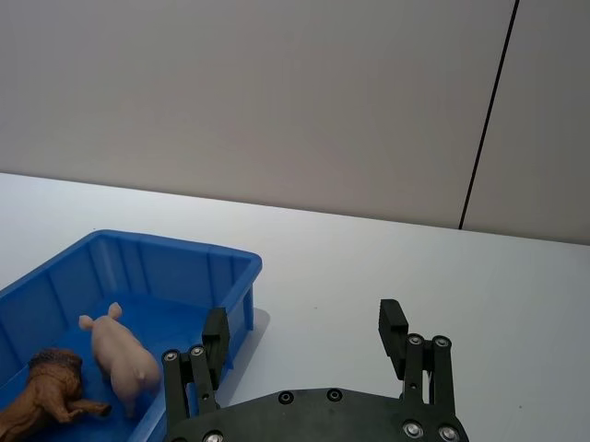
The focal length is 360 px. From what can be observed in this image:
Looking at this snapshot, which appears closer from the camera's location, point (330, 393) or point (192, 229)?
point (330, 393)

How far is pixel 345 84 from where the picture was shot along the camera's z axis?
46.9cm

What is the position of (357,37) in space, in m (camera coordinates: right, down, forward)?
(0.077, -0.225, 0.440)

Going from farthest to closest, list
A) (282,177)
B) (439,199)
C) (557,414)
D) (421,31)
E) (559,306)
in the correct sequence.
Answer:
1. (282,177)
2. (439,199)
3. (421,31)
4. (559,306)
5. (557,414)

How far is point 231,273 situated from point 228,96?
0.292 m

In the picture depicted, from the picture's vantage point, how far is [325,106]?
489 mm

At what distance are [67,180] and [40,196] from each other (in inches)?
3.18

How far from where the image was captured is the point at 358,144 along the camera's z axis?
19.73 inches

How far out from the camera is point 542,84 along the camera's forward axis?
0.411 metres

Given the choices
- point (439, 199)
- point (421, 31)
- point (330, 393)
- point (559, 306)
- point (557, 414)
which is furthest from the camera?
point (439, 199)

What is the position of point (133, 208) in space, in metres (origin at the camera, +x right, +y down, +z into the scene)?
(-0.250, -0.020, 0.562)

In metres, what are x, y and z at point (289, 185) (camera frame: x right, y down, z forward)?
(-0.008, -0.055, 0.558)

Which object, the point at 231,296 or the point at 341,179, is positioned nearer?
the point at 231,296

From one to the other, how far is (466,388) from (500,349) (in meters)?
0.060

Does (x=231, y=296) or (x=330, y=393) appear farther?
(x=231, y=296)

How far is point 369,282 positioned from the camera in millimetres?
405

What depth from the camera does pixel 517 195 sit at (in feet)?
1.556

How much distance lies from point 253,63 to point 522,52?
0.322 m

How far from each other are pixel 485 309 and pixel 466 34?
0.307 metres

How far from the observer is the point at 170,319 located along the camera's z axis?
350 mm

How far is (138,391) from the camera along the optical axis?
247mm

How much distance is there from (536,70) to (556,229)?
0.689 feet

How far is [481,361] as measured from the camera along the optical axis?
0.309 meters
